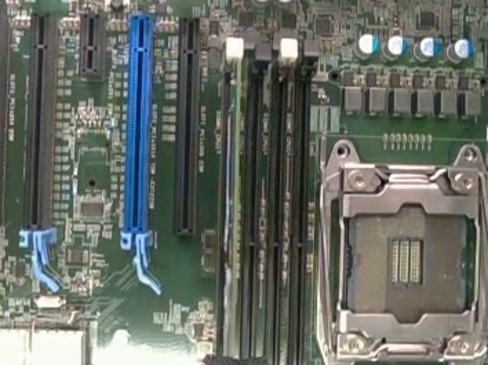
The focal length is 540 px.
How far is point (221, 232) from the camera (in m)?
0.232
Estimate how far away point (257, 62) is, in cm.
21.7
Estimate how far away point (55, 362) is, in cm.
22.3
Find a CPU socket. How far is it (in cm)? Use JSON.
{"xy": [410, 291], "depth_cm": 23.3}
